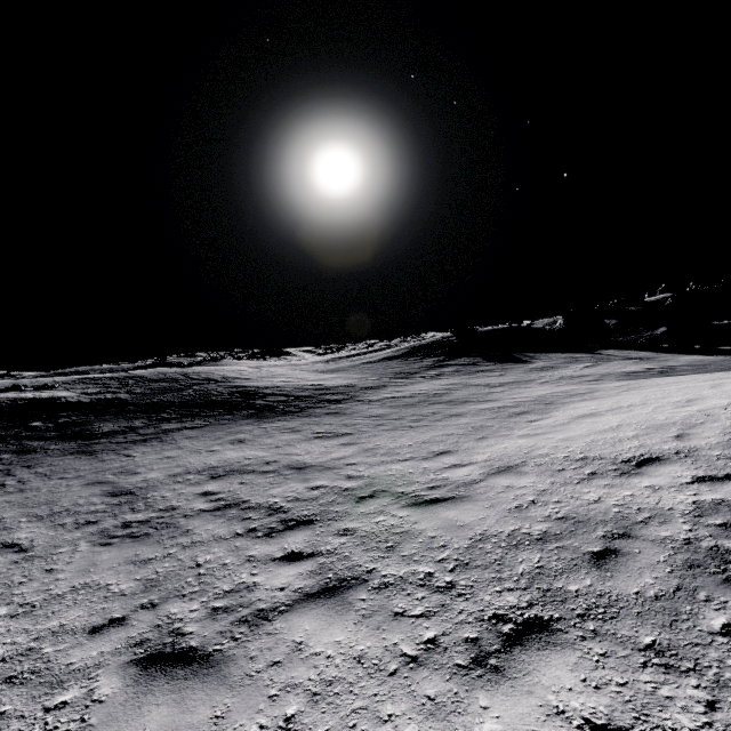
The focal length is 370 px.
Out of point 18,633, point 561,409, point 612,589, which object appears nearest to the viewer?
point 612,589

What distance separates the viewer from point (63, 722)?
126 inches

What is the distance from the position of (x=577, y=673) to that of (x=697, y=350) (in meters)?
30.3

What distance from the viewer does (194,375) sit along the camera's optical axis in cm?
2769

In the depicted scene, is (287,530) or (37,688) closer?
(37,688)

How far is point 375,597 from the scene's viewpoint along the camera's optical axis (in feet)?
13.6

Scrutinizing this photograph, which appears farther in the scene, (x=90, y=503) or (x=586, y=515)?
(x=90, y=503)

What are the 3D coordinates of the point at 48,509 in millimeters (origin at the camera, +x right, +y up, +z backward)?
(-7439, -3391, -8578)

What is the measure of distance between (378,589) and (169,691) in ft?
7.16

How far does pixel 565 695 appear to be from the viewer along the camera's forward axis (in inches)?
104

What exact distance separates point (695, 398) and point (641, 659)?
8.28 meters

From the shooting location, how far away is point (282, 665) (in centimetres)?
340

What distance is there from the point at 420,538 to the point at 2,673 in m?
4.93

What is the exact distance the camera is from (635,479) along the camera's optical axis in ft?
17.7

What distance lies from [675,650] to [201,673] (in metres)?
4.08

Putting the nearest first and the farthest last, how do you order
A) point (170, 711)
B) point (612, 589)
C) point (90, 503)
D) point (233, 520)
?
point (170, 711) → point (612, 589) → point (233, 520) → point (90, 503)

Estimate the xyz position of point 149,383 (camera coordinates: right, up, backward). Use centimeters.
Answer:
(-1489, -122, -2514)

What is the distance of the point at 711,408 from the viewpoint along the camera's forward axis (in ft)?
24.9

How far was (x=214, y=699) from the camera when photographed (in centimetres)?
316

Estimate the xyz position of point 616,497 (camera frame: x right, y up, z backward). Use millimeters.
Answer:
(3416, -1798, -4980)

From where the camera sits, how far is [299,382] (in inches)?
963

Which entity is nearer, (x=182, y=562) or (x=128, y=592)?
(x=128, y=592)

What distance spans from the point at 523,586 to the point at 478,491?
2.50 metres
